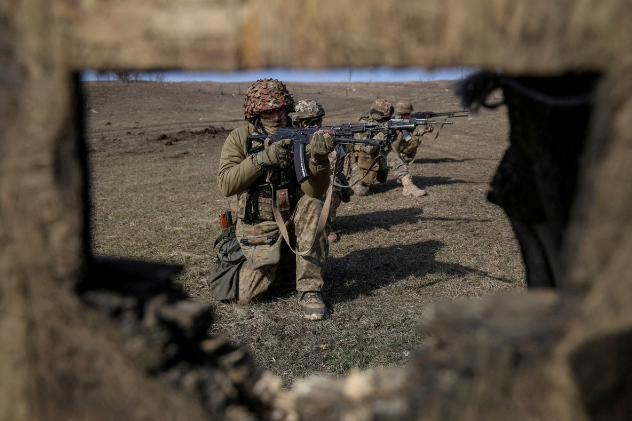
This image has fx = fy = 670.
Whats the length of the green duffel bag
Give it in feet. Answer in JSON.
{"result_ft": 1.3}

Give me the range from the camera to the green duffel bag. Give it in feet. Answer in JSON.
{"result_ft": 11.8}

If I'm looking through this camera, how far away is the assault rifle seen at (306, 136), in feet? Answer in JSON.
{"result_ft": 11.5}

